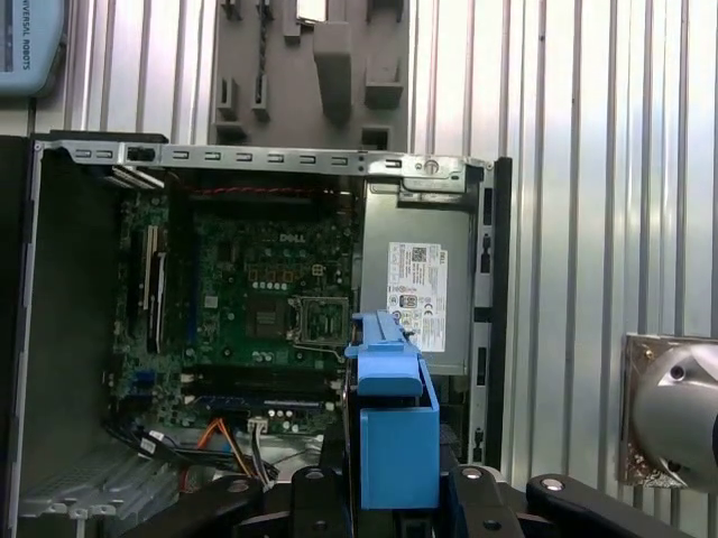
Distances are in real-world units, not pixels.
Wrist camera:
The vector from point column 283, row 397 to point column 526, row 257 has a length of 298 mm.
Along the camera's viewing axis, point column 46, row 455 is 348 mm out.
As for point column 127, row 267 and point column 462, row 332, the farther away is point column 127, row 267.
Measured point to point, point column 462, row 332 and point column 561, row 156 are 285 mm apart.
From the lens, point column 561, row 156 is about 488 mm away.
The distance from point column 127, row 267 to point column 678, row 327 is 594 mm.
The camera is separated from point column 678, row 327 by 482 mm.
